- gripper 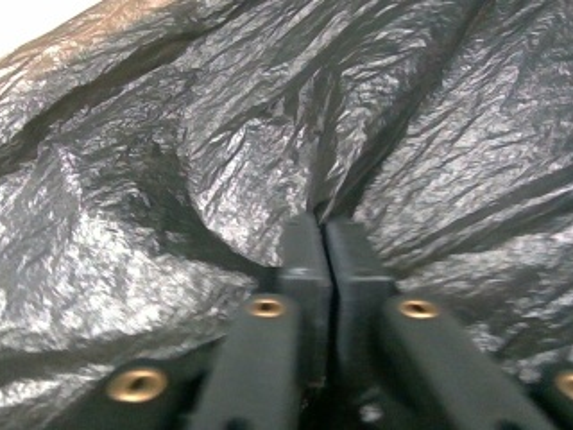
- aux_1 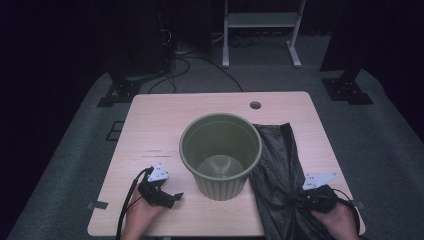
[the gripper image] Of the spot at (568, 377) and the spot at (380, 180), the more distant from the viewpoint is the spot at (380, 180).
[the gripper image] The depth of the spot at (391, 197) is 13.1 cm.
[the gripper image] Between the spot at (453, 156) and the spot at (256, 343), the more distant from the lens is the spot at (453, 156).
